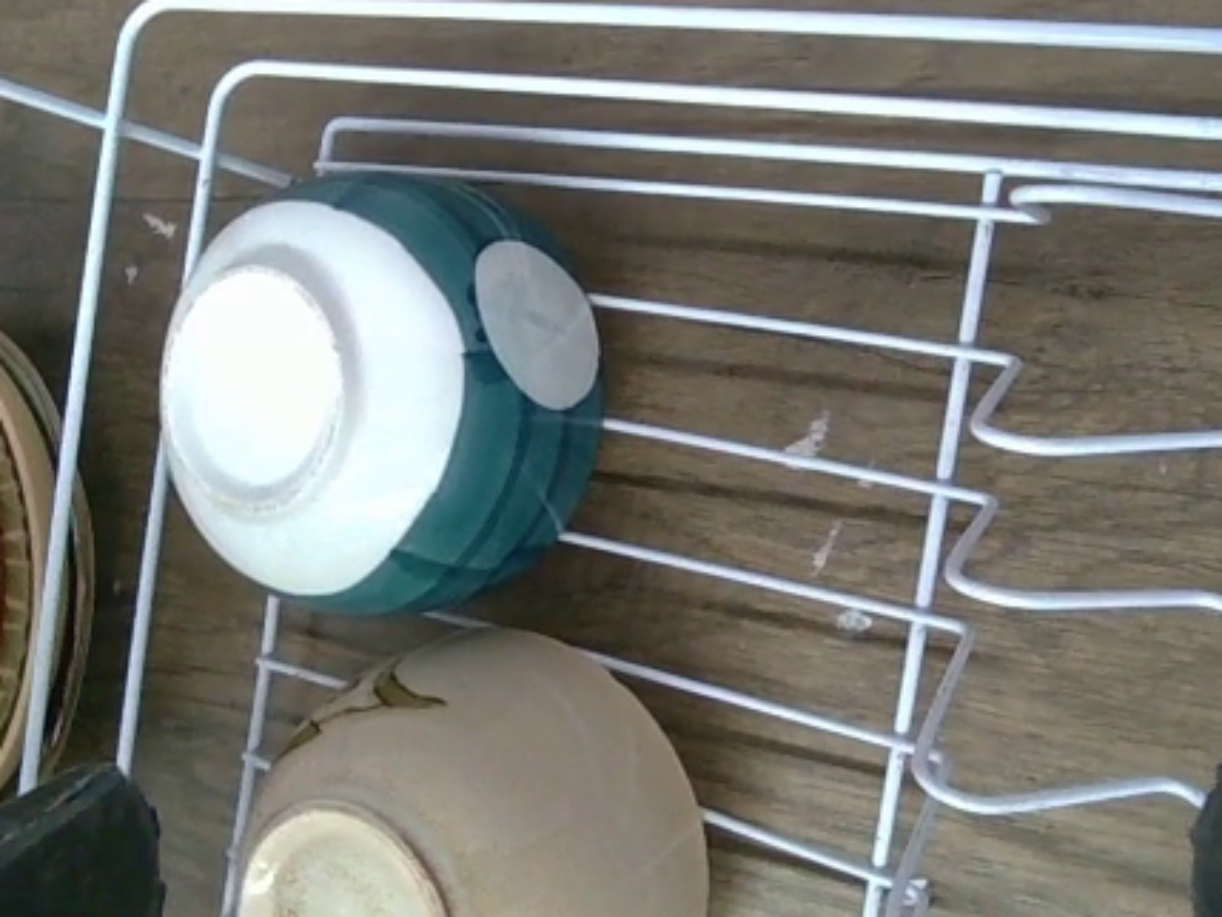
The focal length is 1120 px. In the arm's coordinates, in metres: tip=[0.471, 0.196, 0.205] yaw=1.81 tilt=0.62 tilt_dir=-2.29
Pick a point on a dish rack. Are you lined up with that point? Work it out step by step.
Dish rack: at (1001, 195)
Where the gripper would land, going straight down: (952, 634)
Error right in the picture ≈ 0.009 m
Error up in the picture ≈ 0.102 m
Picture right, in the arm's axes = (cos(yaw), sin(yaw)) = (cos(1.81), sin(1.81)) = (-0.237, 0.972)
Picture up, in the arm's axes = (-sin(yaw), cos(yaw)) = (-0.972, -0.237)
Move = error right × picture right + error up × picture up = 0.009 × (-0.237, 0.972) + 0.102 × (-0.972, -0.237) = (-0.101, -0.015) m
New position = tip + move = (0.471, 0.196) + (-0.101, -0.015) = (0.370, 0.181) m
Length of the move = √((-0.101)² + (-0.015)²) = 0.102 m
Lined up (within 0.02 m)? 0.102 ≥ 0.02, so no
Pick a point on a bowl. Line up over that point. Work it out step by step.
Bowl: at (383, 348)
Where the gripper would land, going straight down: (952, 634)
Error right in the picture ≈ -0.111 m
Error up in the picture ≈ 0.061 m
Picture right, in the arm's axes = (cos(yaw), sin(yaw)) = (cos(1.81), sin(1.81)) = (-0.237, 0.972)
Picture up, in the arm's axes = (-sin(yaw), cos(yaw)) = (-0.972, -0.237)
Move = error right × picture right + error up × picture up = -0.111 × (-0.237, 0.972) + 0.061 × (-0.972, -0.237) = (-0.033, -0.122) m
New position = tip + move = (0.471, 0.196) + (-0.033, -0.122) = (0.438, 0.074) m
Length of the move = √((-0.033)² + (-0.122)²) = 0.126 m
Lined up to begin with (within 0.02 m)? 0.126 ≥ 0.02, so no
